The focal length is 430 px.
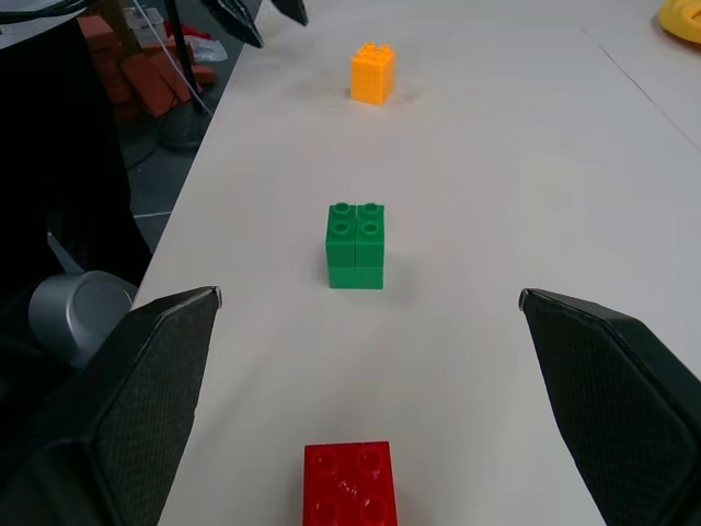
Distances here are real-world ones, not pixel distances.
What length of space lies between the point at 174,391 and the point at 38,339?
37.3cm

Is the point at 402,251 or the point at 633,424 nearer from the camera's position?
the point at 633,424

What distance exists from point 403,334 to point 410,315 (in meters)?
0.013

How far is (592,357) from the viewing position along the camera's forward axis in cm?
7.4

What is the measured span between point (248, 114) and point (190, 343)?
33.8 cm

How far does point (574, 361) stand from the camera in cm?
7.9

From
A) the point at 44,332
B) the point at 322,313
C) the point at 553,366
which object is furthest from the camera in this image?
the point at 44,332

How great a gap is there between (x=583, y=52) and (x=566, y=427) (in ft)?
1.637

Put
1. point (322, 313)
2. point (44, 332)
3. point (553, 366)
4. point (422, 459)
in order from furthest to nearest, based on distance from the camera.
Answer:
point (44, 332) > point (322, 313) > point (422, 459) > point (553, 366)

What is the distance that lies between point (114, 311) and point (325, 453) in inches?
12.96

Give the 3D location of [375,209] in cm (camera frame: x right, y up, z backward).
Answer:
(1.6, 2.8, -23.4)

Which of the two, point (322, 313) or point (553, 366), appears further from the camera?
point (322, 313)

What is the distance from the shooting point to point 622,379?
6.6 centimetres

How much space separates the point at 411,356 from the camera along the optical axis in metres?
0.216

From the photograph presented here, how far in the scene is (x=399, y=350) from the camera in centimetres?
22.0

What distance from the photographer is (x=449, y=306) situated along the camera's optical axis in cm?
23.7

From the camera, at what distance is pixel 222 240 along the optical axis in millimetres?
278

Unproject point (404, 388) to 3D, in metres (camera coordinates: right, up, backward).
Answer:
(0.028, -0.060, -0.204)

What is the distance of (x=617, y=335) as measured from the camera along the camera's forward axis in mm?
70

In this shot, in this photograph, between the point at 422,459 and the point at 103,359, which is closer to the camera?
the point at 103,359

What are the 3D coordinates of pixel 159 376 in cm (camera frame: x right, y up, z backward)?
(-3.0, -1.9, -7.0)

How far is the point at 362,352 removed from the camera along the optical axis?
219mm

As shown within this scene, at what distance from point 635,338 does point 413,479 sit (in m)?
0.131
